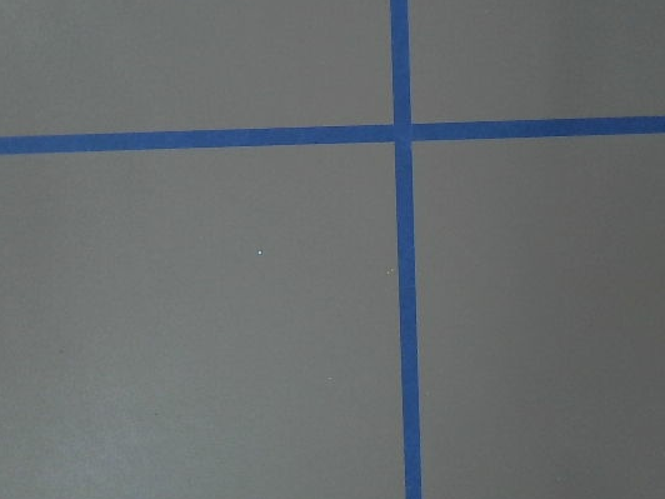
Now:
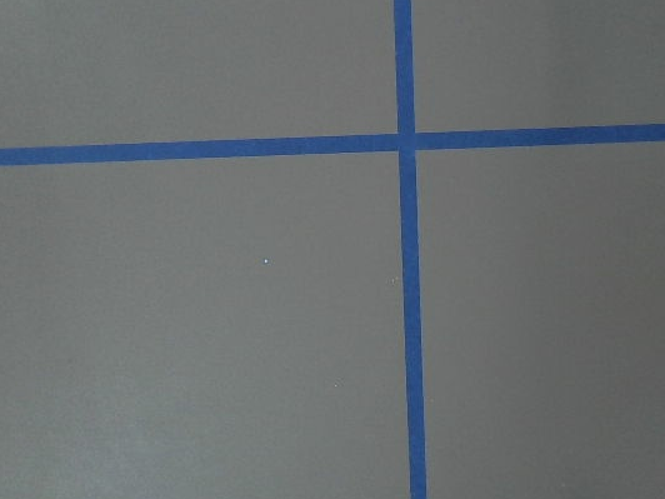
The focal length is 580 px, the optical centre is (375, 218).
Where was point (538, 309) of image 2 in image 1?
[533, 302]
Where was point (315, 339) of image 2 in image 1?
[309, 331]
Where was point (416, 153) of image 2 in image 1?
[412, 144]
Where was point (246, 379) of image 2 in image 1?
[240, 371]
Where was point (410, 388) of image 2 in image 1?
[405, 381]
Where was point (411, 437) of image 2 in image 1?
[405, 429]
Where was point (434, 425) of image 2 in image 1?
[428, 418]
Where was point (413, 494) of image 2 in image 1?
[406, 487]
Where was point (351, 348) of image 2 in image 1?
[346, 340]
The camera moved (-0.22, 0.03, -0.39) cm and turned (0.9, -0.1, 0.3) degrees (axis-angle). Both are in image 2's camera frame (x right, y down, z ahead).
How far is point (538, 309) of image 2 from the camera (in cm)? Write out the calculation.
In image 1: (533, 302)
Lens distortion: small
Corrected for the turn = (533, 302) rotated by (-0.9, 0.1, -0.3) degrees = (535, 311)
Parallax in x = 535 - 538 = -3 px, too small to triangulate
Estimated depth ≈ 35.0 cm
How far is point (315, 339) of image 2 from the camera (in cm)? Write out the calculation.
In image 1: (309, 331)
Lens distortion: small
Corrected for the turn = (309, 331) rotated by (-0.9, 0.1, -0.3) degrees = (310, 341)
Parallax in x = 310 - 315 = -5 px, too small to triangulate
Estimated depth ≈ 35.2 cm
